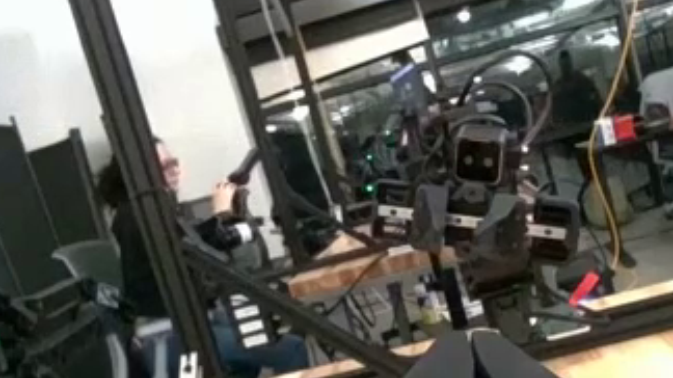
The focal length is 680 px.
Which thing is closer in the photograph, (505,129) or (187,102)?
(505,129)

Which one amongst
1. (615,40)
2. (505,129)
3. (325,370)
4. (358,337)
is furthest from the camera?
(615,40)

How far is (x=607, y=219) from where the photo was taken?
141.22 inches

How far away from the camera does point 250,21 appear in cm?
374.3

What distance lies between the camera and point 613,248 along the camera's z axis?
3.52m

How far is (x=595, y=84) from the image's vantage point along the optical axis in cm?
360.7

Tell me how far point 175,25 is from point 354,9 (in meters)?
0.93

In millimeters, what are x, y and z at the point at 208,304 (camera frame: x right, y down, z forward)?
(-147, 135, 801)

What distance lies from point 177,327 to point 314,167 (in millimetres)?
2756

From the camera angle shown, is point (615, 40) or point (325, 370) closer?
point (325, 370)

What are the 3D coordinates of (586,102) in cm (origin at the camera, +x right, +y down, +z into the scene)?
(136.4, -47.1, 361.1)

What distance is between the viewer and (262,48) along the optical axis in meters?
3.73

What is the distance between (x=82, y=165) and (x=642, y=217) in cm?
301.7

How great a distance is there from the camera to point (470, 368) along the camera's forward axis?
0.09 meters

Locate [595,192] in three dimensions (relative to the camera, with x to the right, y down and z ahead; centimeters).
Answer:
(142.4, 1.3, 360.6)

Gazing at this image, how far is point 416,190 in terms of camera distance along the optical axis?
59.1cm

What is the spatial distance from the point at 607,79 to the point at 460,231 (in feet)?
11.01

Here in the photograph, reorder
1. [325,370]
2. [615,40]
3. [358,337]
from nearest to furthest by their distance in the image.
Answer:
[358,337] < [325,370] < [615,40]

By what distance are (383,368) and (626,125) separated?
310.9 centimetres

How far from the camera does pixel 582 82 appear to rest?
361.6 centimetres

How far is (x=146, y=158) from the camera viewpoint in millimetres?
778

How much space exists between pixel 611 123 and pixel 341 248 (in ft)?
6.86

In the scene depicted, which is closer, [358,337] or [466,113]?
[466,113]
